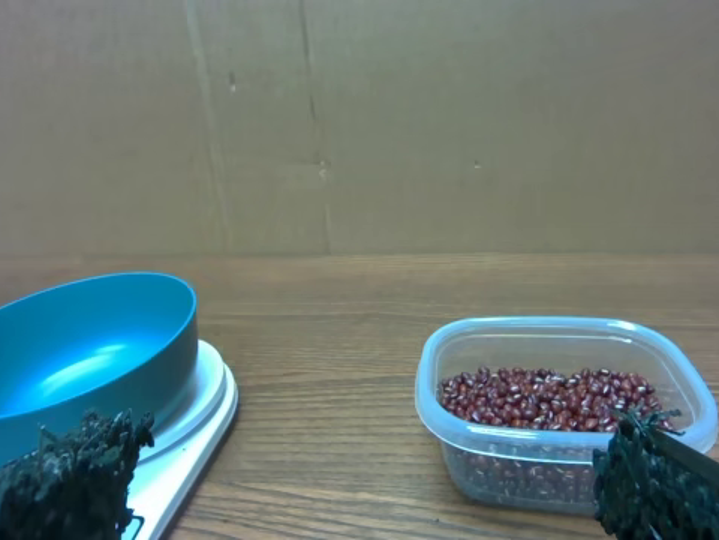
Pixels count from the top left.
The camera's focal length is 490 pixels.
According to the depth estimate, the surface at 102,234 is 28in from the camera.
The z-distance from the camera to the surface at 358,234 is 25in.
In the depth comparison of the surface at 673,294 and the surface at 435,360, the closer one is the surface at 435,360.
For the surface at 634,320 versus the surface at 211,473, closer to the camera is the surface at 211,473.
